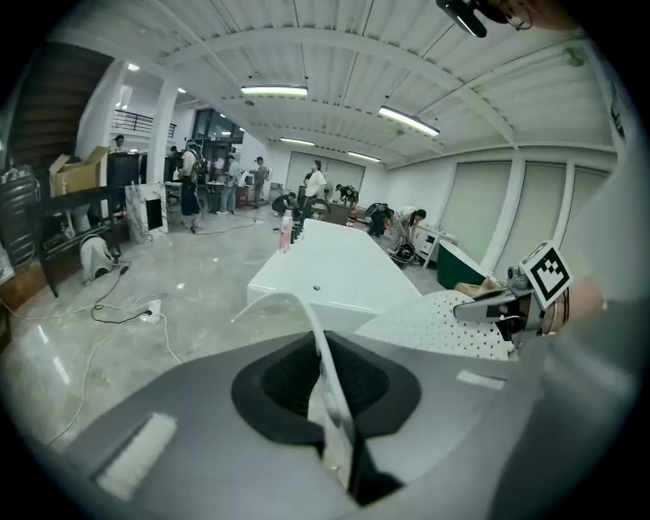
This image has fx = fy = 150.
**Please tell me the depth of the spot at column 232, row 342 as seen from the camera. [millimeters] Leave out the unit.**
817

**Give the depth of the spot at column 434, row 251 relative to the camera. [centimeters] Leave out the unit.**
287.7

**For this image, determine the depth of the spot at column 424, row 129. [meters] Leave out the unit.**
1.991

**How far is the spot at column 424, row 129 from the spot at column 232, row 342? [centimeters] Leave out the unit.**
395.9

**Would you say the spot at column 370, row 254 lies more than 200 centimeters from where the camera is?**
no

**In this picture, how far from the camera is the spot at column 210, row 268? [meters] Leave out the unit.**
1.441

